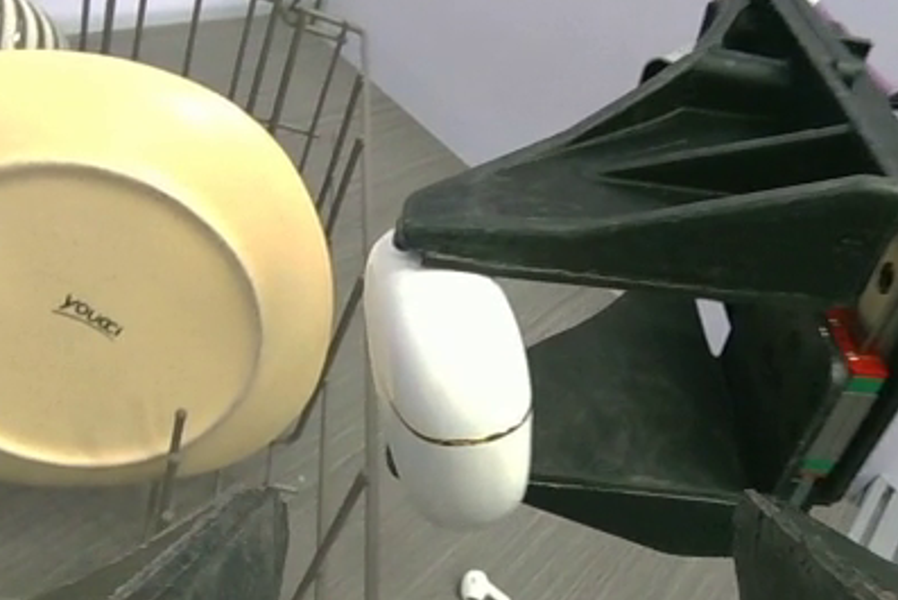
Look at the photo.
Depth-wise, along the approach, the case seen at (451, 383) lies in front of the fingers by 0.007 m.
